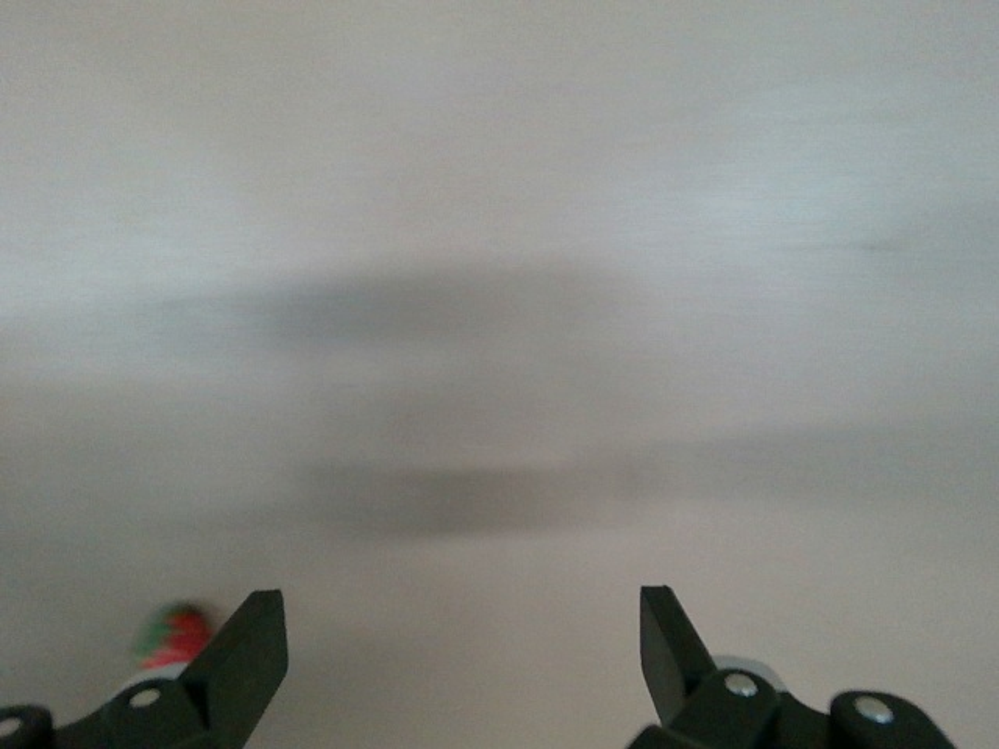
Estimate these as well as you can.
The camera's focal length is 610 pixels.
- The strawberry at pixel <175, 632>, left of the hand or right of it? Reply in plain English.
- The strawberry at pixel <175, 632> lies to the gripper's left.
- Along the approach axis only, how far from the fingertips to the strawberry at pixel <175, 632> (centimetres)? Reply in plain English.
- For the fingertips to be even with the strawberry at pixel <175, 632>, the arm must advance 11.3 cm.
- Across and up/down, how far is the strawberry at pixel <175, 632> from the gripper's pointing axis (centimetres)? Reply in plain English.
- Aligning the claw with the strawberry at pixel <175, 632> in the gripper frame takes 14.3 cm to the left and 7.5 cm down.
